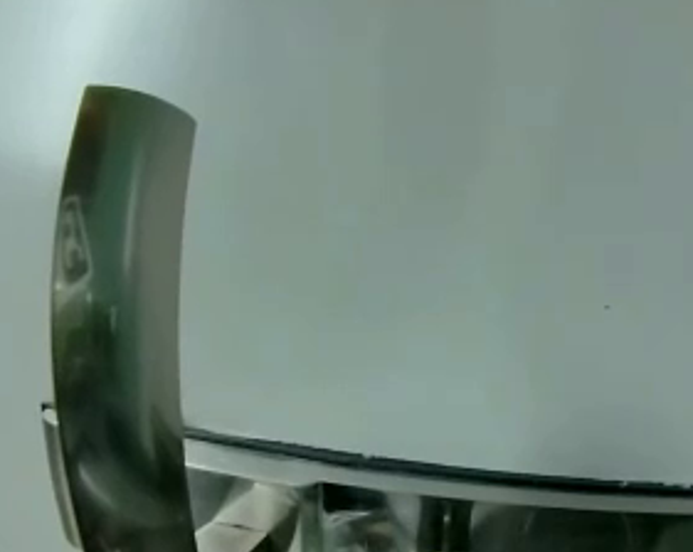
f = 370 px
Which is the closer of the two, point 405,321 or the lever handle at 127,338? Answer in JSON. Answer: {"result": "lever handle at 127,338"}
Which object, point 240,146 or point 528,383, has more distance to the camera? Answer in JSON. Answer: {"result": "point 240,146"}
checking depth order, point 368,144 or point 654,321 nearer the camera? Answer in JSON. Answer: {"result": "point 654,321"}
Please report the distance between the lens and point 361,198. (in mm) Answer in JSON. Answer: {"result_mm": 125}
dist point 373,85 to point 405,321 in mm? Answer in JSON. Answer: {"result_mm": 82}
Point 373,85 is how far from the camera in mm? Answer in JSON. Answer: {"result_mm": 130}
How far apart are the lever handle at 127,338 and point 240,146 in real space, point to point in mm? Answer in JSON. Answer: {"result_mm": 85}
